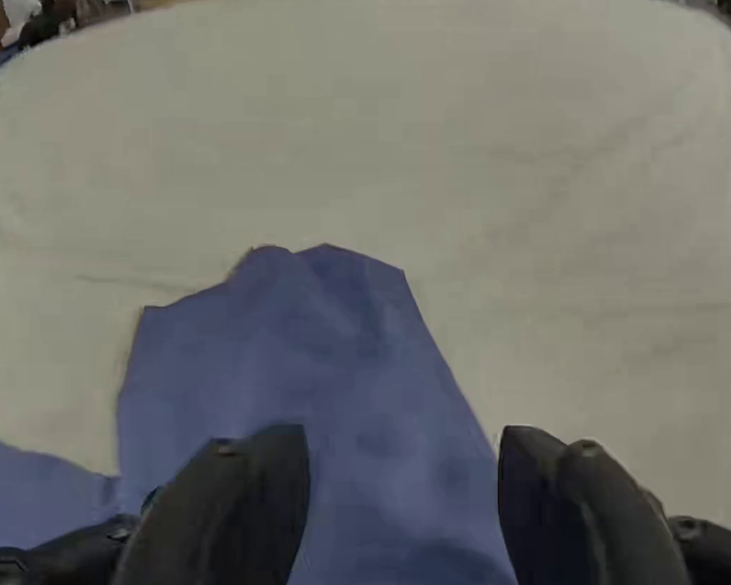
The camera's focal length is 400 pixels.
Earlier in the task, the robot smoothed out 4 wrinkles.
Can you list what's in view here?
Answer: A blue piece of fabric, a pale surface beneath it, two dark gripper fingers and some blurry clutter in the background.
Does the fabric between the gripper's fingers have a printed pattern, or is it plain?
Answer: Plain, with soft creases
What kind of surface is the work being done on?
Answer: A pale, cream-coloured surface with a rounded edge
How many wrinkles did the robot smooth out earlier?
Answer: 4 wrinkles
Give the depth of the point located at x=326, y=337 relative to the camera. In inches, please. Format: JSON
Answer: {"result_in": 8}
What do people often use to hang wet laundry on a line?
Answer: Clothes pegs
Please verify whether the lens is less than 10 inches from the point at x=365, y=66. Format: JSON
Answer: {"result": false}
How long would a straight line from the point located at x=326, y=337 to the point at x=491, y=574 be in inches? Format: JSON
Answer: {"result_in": 5}
